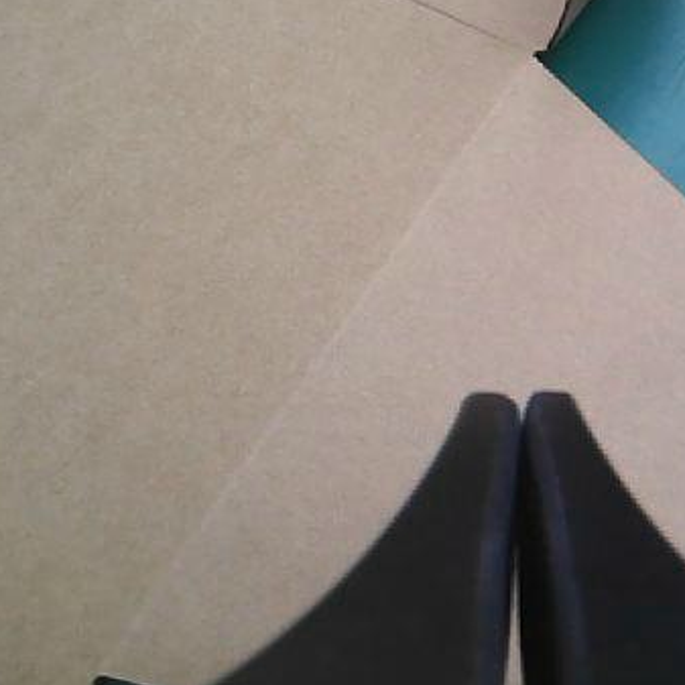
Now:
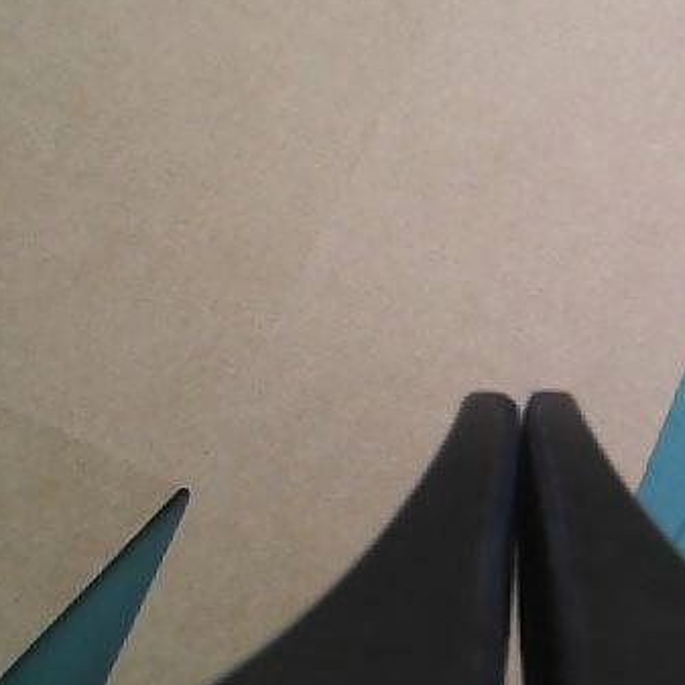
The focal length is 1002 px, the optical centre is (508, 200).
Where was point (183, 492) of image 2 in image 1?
hidden
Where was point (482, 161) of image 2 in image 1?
out of view
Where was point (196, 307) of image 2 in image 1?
[411, 375]
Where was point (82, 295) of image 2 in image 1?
[298, 351]
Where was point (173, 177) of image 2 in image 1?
[403, 247]
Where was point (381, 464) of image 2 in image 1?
hidden
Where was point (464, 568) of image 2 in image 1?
on the gripper
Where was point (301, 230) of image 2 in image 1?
[527, 310]
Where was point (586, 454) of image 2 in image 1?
on the gripper
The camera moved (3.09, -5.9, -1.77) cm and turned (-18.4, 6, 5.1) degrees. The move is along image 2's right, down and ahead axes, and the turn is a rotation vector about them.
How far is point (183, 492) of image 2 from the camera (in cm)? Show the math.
Same point in image 1: hidden, so can't triangulate
Estimated depth ≈ 24.4 cm
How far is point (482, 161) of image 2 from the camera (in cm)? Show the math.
Same point in image 1: out of view, so can't triangulate
Estimated depth ≈ 26.5 cm
